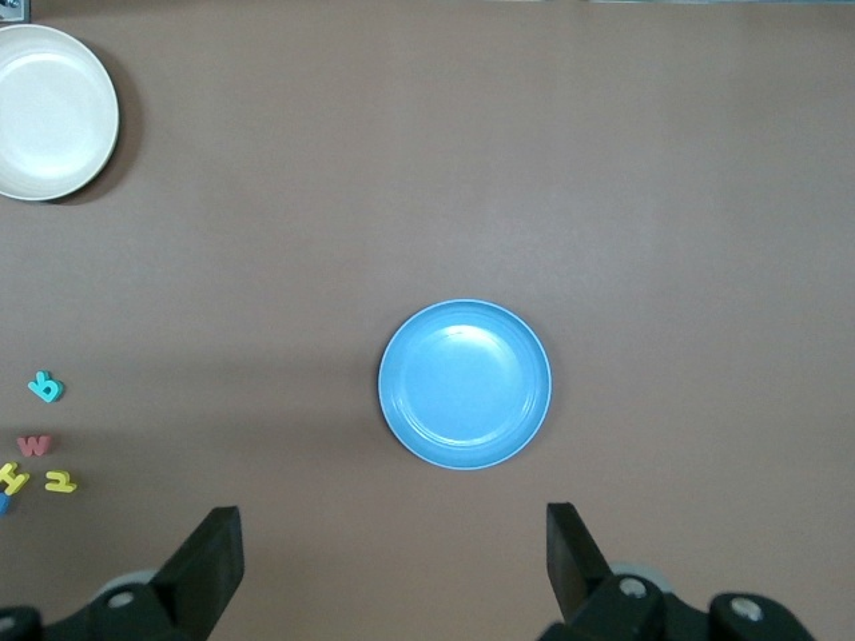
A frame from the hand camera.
Q: What's the minimum gripper opening that fits around the blue plate at 464,385? A rough figure will do. Don't use digits.
A: twenty centimetres
Q: What's the camera depth reading for the cream plate at 54,112? A rough figure will do. Don't use digits.
A: sixty-one centimetres
